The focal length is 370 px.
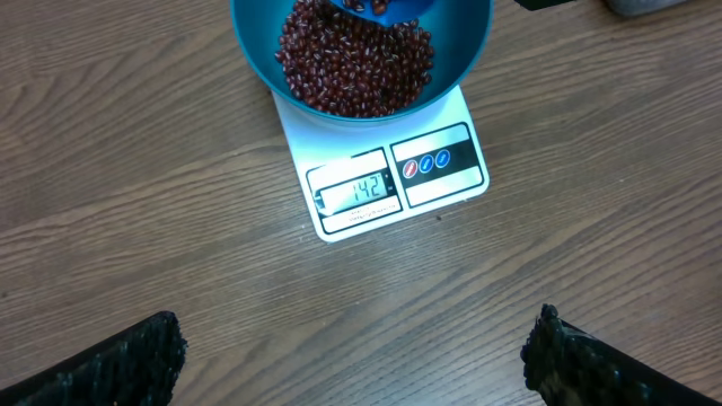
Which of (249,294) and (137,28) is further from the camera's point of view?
(137,28)

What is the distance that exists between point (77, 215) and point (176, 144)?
104 millimetres

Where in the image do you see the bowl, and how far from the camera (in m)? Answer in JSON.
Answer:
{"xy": [463, 45], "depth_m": 0.260}

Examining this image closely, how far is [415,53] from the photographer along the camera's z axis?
0.285m

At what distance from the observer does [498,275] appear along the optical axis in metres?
0.316

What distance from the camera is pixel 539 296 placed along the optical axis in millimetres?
315

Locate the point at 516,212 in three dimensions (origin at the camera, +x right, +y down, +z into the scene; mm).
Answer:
(136, 7, 322)

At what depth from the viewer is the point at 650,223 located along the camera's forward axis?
1.060 feet

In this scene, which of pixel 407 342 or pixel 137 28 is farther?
pixel 137 28

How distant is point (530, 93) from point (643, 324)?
0.740 ft

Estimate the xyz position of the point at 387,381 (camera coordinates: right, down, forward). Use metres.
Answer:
(0.021, 0.148, 0.306)

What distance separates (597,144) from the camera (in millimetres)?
329

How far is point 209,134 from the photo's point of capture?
1.062 feet

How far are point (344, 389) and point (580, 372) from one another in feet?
0.862

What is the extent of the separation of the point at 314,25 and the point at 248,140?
0.368ft

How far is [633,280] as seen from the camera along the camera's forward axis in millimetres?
318

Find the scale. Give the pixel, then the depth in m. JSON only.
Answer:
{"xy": [389, 175], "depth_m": 0.304}

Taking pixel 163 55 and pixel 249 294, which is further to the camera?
pixel 163 55

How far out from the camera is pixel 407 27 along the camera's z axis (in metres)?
0.287
